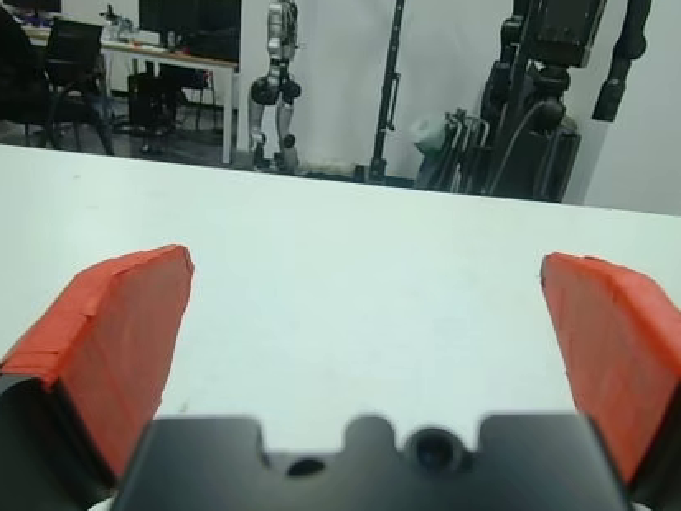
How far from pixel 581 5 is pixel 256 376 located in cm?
178.8

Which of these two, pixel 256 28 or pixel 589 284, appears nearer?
pixel 589 284

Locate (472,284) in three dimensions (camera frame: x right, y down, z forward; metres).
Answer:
(0.108, 0.024, 0.401)

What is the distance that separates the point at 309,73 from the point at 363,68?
319mm

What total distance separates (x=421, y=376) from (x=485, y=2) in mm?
3192

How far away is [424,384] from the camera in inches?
10.13

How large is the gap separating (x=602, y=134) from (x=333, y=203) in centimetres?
172.9

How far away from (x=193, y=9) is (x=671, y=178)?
110.40 inches

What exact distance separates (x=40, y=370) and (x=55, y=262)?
1.076 feet

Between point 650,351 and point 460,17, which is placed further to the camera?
point 460,17

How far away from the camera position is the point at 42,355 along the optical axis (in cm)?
8.1

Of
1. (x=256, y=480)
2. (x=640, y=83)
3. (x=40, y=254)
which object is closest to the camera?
(x=256, y=480)

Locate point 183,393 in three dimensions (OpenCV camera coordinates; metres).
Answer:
(-0.075, 0.066, 0.235)

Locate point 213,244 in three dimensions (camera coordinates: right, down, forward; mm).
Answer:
(-107, -8, 429)

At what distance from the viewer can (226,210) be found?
1.712 feet

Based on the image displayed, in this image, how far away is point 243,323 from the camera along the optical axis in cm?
30.6

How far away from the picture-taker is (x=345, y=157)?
3.195 m

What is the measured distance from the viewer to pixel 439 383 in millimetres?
260

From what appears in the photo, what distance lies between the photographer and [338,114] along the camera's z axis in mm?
3113

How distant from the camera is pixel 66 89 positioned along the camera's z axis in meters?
2.527

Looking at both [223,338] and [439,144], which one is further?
[439,144]

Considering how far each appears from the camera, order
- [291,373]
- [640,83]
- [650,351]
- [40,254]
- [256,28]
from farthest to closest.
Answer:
[256,28], [640,83], [40,254], [291,373], [650,351]

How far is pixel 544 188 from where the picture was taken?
1938 millimetres
